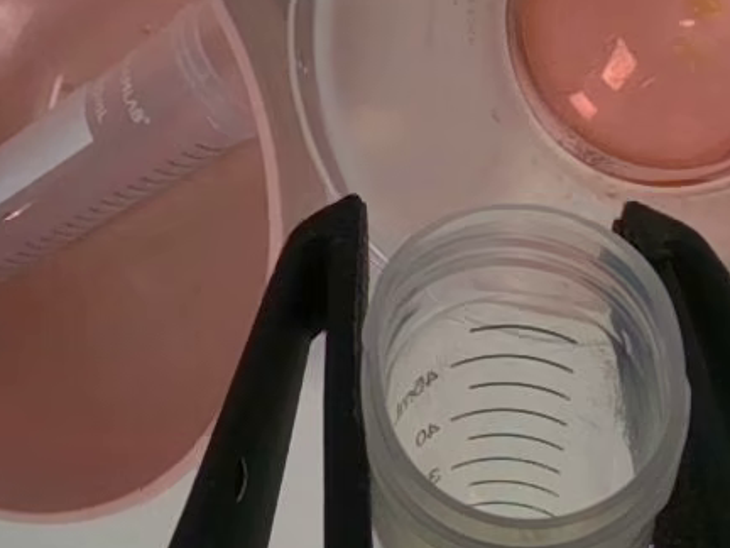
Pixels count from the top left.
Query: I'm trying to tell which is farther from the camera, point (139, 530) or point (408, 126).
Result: point (139, 530)
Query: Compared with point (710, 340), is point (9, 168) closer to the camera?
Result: no
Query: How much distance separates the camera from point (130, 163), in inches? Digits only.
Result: 9
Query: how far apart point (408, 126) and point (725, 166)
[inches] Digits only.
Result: 3
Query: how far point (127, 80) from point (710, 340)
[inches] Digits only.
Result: 6
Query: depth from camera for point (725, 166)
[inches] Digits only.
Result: 9
